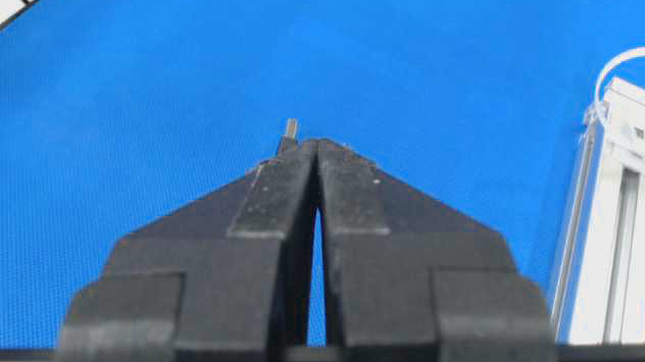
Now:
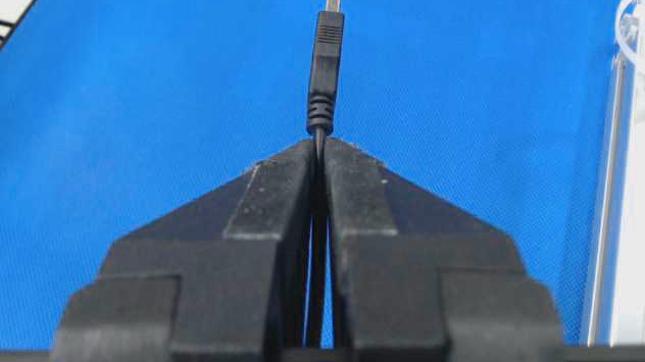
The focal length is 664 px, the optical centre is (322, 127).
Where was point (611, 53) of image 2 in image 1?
[580, 130]
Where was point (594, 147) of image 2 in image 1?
[558, 203]
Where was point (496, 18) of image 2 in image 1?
[482, 82]
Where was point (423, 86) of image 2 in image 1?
[411, 123]
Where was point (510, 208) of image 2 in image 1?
hidden
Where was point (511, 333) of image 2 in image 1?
on the gripper
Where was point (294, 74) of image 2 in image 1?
[296, 90]
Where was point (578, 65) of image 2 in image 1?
[550, 134]
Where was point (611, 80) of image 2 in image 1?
[578, 150]
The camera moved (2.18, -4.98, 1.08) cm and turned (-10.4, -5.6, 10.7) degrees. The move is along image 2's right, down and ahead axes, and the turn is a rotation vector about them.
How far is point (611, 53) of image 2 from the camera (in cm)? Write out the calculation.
Match in image 1: (580, 130)
Lens distortion: small
With the camera's turn undone = (580, 130) rotated by (10.4, 5.6, -10.7) degrees = (649, -52)
Shift in y = -52 - 53 = -105 px
Pixels from centre = -52 - 127 = -179 px
Depth = (focal length * move down - pixels from centre * move ahead) / shift = (664 * (-4.98) - (-179) * 1.08) / (-105) = (-3306.72 - (-193.32)) / (-105) = -3113.4 / (-105) = 29.7 cm
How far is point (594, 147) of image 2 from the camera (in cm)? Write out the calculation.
Match in image 1: (558, 203)
Lens distortion: small
With the camera's turn undone = (558, 203) rotated by (10.4, 5.6, -10.7) degrees = (633, 30)
Shift in y = 30 - 147 = -117 px
Pixels from centre = 30 - 127 = -97 px
Depth = (focal length * move down - pixels from centre * move ahead) / shift = (664 * (-4.98) - (-97) * 1.08) / (-117) = (-3306.72 - (-104.76)) / (-117) = -3201.96 / (-117) = 27.4 cm
